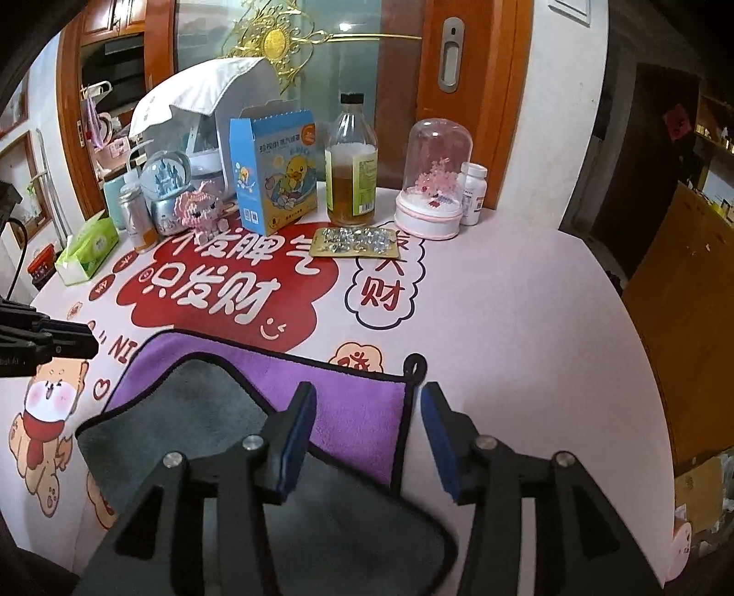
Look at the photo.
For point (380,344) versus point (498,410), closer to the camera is point (498,410).
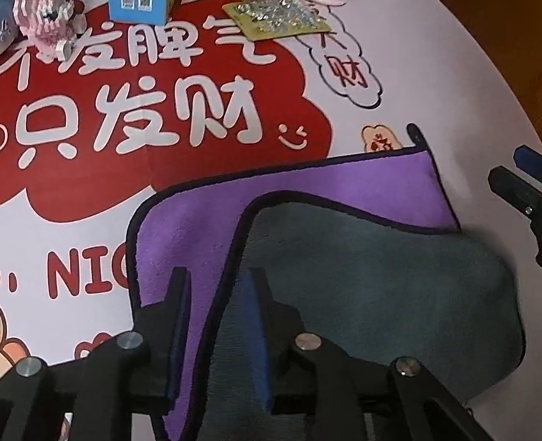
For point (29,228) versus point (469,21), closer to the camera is point (29,228).
